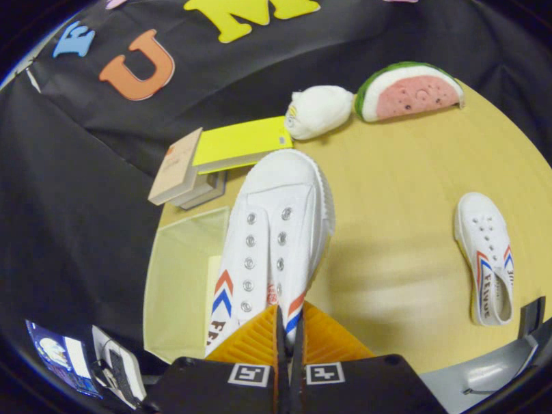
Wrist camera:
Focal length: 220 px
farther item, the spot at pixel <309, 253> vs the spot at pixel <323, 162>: The spot at pixel <323, 162>.
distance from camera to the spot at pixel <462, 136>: 0.337 metres.
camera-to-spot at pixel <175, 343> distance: 0.311 metres.
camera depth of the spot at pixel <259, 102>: 0.704 metres.
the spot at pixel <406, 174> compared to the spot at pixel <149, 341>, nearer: The spot at pixel <149, 341>.
